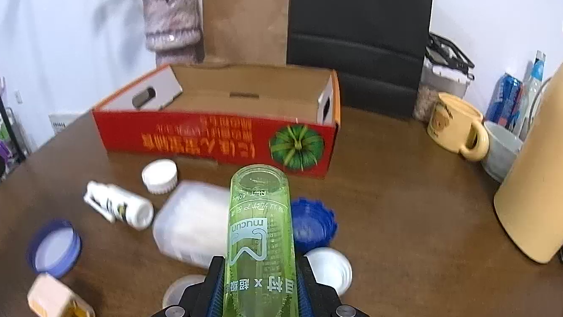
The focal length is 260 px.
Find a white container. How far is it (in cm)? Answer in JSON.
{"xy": [190, 226], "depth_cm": 18.8}
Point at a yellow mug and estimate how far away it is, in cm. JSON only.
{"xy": [454, 125], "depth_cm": 32.6}
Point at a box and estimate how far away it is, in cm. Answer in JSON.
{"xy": [230, 125], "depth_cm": 26.6}
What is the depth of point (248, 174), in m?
0.130
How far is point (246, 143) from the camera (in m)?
0.279
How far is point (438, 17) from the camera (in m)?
0.349
